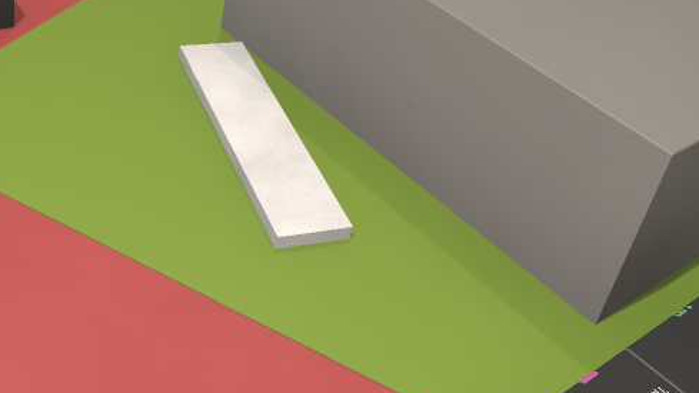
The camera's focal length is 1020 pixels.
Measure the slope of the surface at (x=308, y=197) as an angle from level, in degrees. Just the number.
0
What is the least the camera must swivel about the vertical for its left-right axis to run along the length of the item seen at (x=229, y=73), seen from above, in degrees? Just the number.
67
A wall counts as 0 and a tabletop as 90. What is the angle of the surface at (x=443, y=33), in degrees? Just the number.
0
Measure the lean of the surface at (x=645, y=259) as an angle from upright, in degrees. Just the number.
0
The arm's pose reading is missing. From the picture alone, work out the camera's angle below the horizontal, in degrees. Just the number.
38
